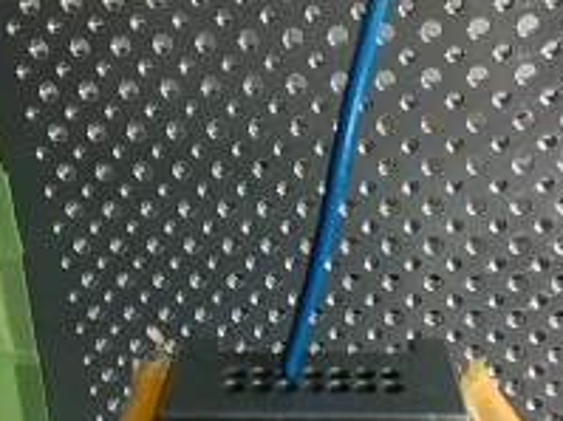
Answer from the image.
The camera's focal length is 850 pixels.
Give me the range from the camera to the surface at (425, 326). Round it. 42 centimeters, roughly.
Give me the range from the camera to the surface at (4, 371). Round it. 49 centimeters, roughly.
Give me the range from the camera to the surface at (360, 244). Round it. 41 centimeters, roughly.
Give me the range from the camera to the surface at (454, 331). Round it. 43 centimeters, roughly.
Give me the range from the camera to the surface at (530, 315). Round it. 41 centimeters, roughly.
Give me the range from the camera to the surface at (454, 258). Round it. 41 centimeters, roughly.
